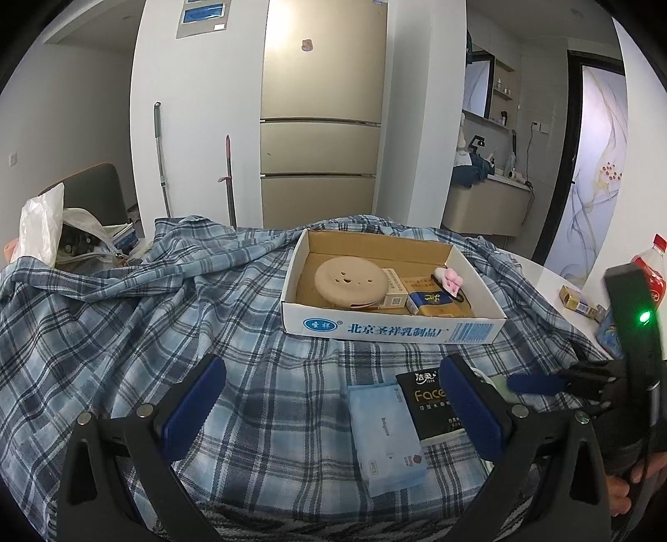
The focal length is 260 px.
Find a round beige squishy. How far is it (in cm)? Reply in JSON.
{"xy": [348, 281], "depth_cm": 28.1}
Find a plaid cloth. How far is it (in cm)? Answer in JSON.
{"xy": [297, 422], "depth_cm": 17.5}
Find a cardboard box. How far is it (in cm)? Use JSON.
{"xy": [309, 315], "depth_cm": 23.3}
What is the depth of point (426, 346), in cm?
24.9
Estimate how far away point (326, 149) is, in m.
1.000
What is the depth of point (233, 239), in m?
0.419
